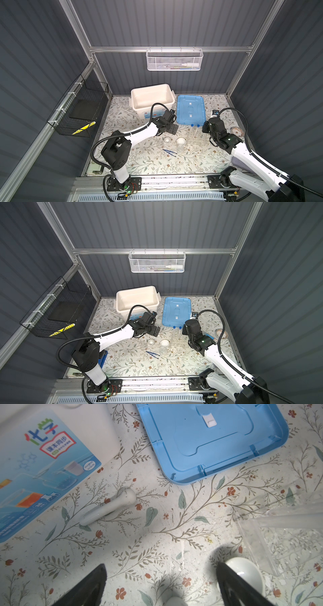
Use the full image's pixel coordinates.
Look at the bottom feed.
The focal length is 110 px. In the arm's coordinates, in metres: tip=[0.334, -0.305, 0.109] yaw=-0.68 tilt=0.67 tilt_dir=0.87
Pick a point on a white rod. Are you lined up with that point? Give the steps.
White rod: at (108, 507)
Spot straight below the gripper: (159, 550)
Gap right in the picture ≈ -0.082 m
Gap up in the picture ≈ 0.065 m
Picture right, in the arm's axes = (cos(yaw), sin(yaw)) = (cos(-0.68), sin(-0.68)) = (0.778, -0.629)
Picture up, in the arm's axes = (-sin(yaw), cos(yaw)) = (0.629, 0.778)
Move = gap right × picture right + gap up × picture up = -0.082 × (0.778, -0.629) + 0.065 × (0.629, 0.778) = (-0.023, 0.102) m
Goal = tip + move = (0.334, -0.305) + (-0.023, 0.102) = (0.311, -0.203) m
Length of the move = √((-0.023)² + 0.102²) = 0.105 m
Lined up (within 0.02 m)? 0.105 ≥ 0.02, so no
